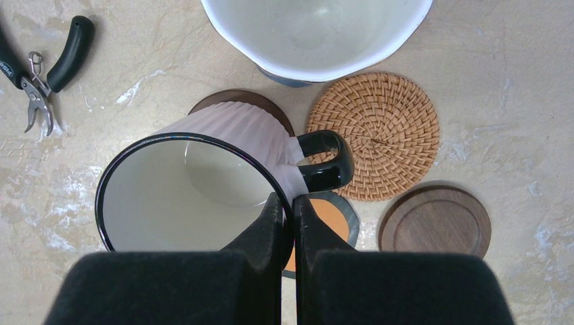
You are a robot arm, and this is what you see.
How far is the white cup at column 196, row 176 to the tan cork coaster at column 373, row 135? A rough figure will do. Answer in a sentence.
In the real scene, the white cup at column 196, row 176 and the tan cork coaster at column 373, row 135 are separated by 5 inches, point to point.
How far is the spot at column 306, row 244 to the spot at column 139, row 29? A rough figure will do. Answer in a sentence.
In the real scene, the spot at column 306, row 244 and the spot at column 139, row 29 are separated by 8 inches, point to point.
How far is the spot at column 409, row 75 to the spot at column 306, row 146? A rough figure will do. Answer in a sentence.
In the real scene, the spot at column 409, row 75 and the spot at column 306, row 146 are separated by 4 inches, point to point.
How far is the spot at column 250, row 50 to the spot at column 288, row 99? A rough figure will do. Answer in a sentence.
In the real scene, the spot at column 250, row 50 and the spot at column 288, row 99 are separated by 5 inches, point to point.
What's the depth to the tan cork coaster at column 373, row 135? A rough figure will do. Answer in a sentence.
Looking through the camera, the tan cork coaster at column 373, row 135 is about 9 inches away.
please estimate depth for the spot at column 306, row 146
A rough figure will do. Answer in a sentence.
From where the picture was taken, the spot at column 306, row 146 is about 7 inches away.
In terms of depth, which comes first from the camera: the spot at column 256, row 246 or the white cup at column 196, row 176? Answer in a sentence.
Comparing how far the spot at column 256, row 246 and the white cup at column 196, row 176 are from the camera, the nearer is the spot at column 256, row 246.
